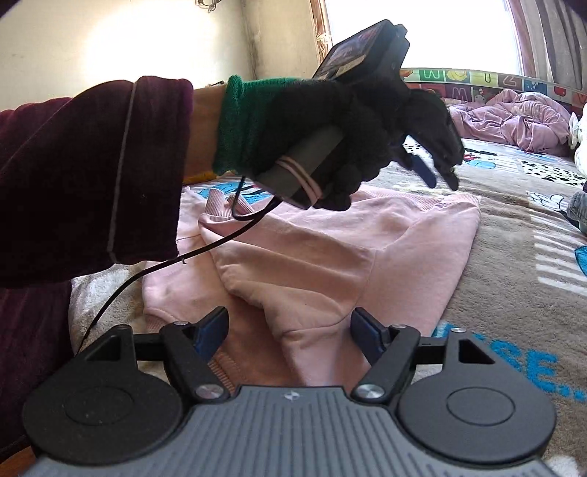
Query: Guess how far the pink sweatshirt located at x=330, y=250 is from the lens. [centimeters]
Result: Roughly 21.3 centimetres.
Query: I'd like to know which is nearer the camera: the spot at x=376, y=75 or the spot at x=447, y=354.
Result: The spot at x=447, y=354, I think.
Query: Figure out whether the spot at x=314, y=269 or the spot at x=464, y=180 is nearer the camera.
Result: I'd say the spot at x=314, y=269.
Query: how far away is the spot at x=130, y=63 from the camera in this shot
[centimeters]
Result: Looks like 137.8 centimetres.
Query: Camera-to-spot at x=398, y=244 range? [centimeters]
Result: Estimated at 21.1 centimetres.
